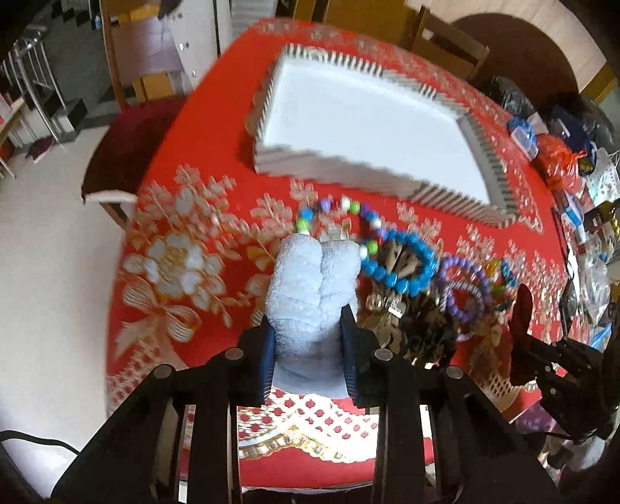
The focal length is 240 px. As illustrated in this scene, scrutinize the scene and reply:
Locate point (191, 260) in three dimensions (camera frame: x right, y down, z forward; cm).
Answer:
(-8.5, 0.5, 16.1)

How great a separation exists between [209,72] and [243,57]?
0.066 meters

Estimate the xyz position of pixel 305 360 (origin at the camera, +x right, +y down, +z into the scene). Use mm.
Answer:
(-1, 46, 96)

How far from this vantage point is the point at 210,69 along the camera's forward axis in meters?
0.247

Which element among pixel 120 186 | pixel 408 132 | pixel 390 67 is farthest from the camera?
pixel 120 186

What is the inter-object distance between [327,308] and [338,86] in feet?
1.001

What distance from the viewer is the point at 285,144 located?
0.689 feet

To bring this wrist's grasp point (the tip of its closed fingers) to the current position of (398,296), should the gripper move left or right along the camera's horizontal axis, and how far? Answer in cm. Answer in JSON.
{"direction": "right", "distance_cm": 6.5}

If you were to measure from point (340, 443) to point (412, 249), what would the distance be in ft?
0.533

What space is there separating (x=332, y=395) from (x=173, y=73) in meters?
1.070

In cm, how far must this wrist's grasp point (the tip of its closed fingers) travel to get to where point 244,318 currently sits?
5.1

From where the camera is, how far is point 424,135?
271 millimetres

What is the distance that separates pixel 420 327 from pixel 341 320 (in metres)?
0.079

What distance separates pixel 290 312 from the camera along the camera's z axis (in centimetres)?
9.9

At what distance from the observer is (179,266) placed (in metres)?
0.158

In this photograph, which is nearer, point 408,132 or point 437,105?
point 408,132

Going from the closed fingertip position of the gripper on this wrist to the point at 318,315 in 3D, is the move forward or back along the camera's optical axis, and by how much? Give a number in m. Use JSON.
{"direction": "back", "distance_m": 0.030}

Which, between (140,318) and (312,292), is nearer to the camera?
(312,292)

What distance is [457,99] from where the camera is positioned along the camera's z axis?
1.269ft

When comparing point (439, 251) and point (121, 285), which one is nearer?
point (121, 285)

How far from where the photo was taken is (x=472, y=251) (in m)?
0.225

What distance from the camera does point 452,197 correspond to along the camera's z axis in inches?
8.00

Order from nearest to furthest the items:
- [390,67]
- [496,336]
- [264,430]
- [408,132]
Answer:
[264,430], [496,336], [408,132], [390,67]

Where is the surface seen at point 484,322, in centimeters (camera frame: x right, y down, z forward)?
(19.2, 7.4, 19.8)

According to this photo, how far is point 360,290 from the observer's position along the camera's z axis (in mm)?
180

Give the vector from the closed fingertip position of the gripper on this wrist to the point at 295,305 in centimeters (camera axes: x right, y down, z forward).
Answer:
(-0.5, -1.3, -2.9)

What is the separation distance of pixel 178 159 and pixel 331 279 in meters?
0.180
